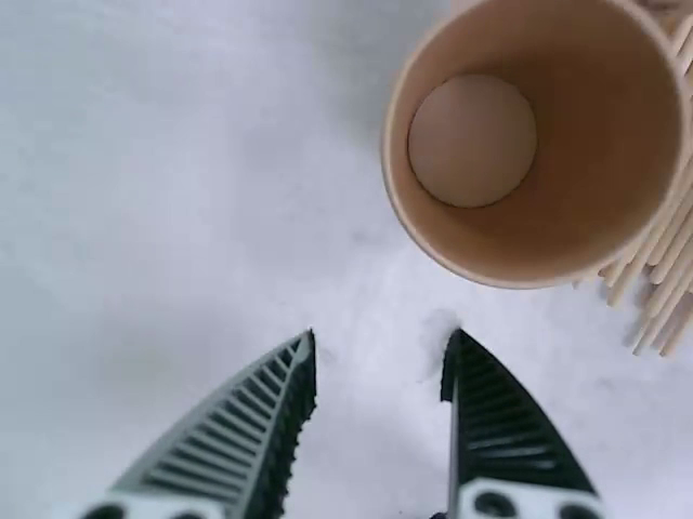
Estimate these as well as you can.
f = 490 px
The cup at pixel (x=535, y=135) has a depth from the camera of 20.7 cm.
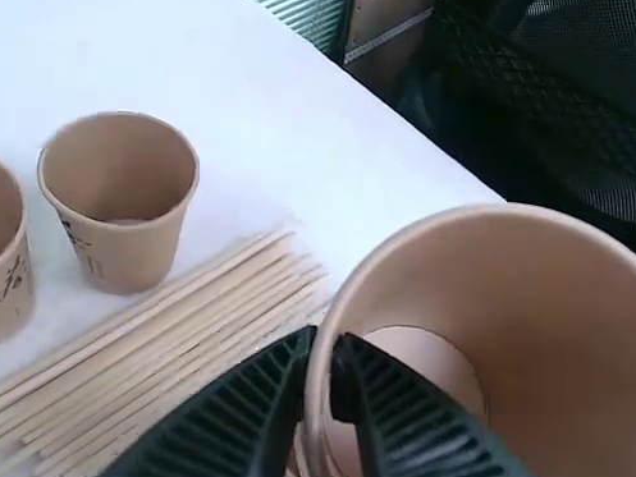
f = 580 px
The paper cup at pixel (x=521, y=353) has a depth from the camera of 18.4 cm.
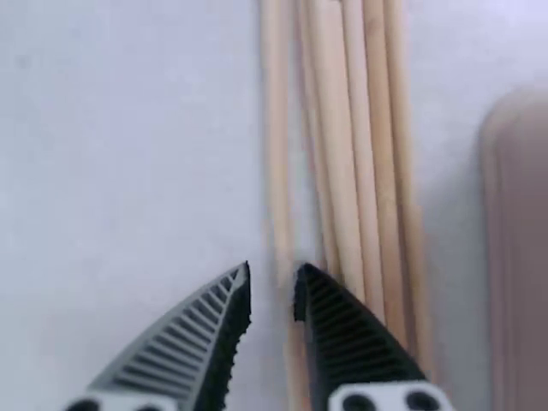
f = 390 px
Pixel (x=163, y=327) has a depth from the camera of 9.7 cm.
